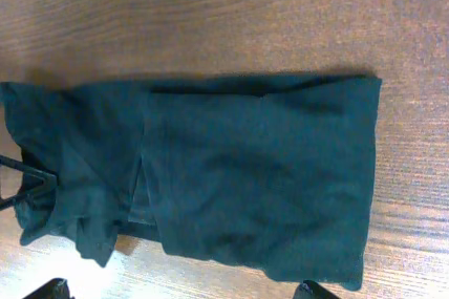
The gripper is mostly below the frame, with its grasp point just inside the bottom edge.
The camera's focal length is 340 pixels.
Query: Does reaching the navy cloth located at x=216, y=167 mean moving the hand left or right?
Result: It's right for the navy cloth located at x=216, y=167.
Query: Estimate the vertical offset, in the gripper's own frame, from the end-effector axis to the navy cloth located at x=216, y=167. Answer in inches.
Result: Go 1.4 inches down.
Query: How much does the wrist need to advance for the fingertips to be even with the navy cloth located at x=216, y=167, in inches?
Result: Approx. 6.7 inches.
